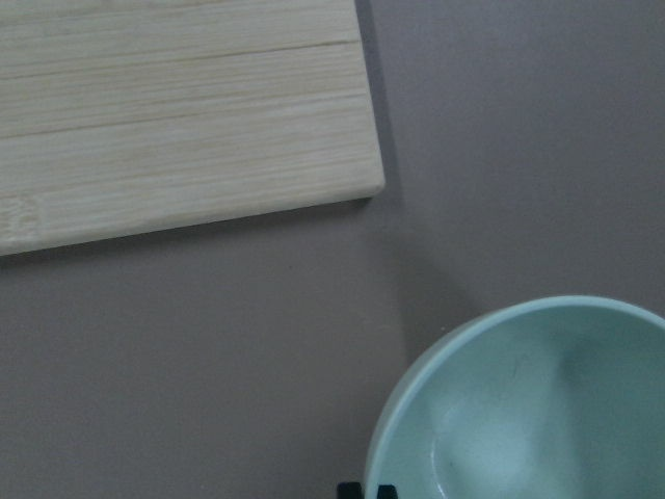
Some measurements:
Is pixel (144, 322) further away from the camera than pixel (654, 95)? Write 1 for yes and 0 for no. 0
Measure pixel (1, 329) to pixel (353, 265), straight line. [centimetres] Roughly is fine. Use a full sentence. Taking depth into account, pixel (1, 329) and pixel (353, 265) are 15 cm apart.
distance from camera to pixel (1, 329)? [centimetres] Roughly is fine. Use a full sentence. The camera sees pixel (1, 329) at a depth of 19 cm.
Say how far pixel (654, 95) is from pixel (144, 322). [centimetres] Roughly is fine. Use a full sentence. Pixel (654, 95) and pixel (144, 322) are 27 cm apart.
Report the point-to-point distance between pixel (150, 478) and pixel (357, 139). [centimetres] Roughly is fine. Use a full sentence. The straight-line distance between pixel (150, 478) and pixel (357, 139) is 17 cm.
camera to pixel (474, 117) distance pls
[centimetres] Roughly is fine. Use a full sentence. The range from the camera to pixel (474, 117) is 23 cm.
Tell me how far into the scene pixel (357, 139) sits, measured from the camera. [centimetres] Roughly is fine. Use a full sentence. Pixel (357, 139) is at a depth of 21 cm.
